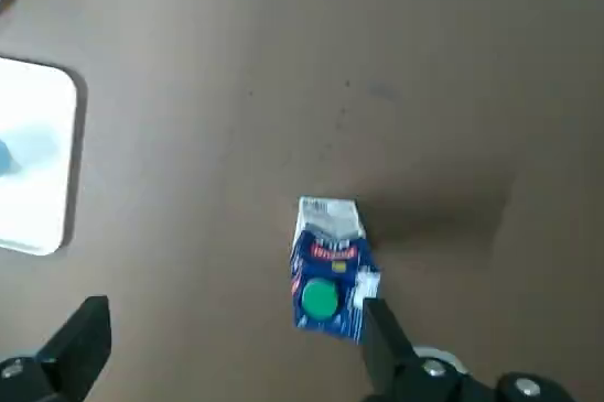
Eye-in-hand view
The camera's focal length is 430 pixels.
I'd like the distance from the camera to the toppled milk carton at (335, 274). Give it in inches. 15.2 inches.
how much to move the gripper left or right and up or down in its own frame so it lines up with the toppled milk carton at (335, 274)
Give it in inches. Right: 2.9 inches; down: 3.2 inches.
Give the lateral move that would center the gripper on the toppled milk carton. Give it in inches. Right: 2.9 inches.
